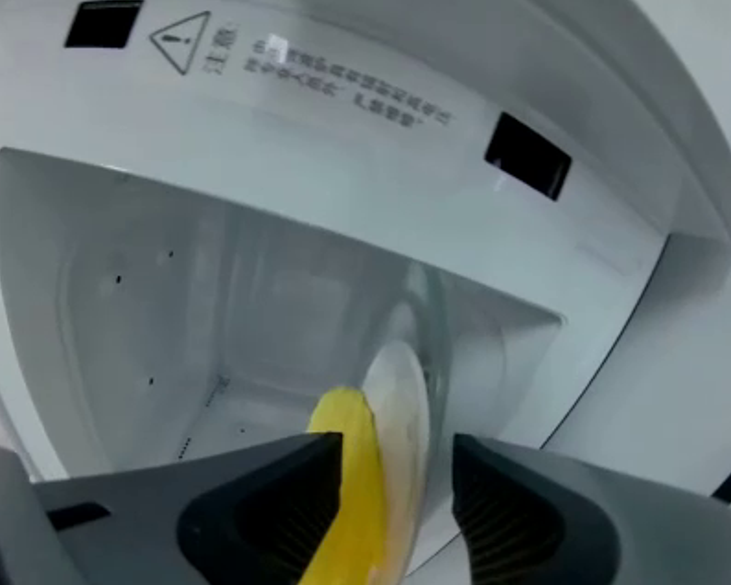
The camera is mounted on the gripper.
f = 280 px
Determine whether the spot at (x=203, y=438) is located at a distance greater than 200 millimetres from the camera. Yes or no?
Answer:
yes
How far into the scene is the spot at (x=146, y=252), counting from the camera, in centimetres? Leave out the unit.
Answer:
20.5
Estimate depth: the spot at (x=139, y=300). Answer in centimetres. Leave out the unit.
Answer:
21.0
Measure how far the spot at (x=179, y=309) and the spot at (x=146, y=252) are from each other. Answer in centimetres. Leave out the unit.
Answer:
9.4
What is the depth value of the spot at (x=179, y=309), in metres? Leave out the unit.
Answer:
0.281
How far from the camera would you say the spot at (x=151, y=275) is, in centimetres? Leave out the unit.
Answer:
22.0
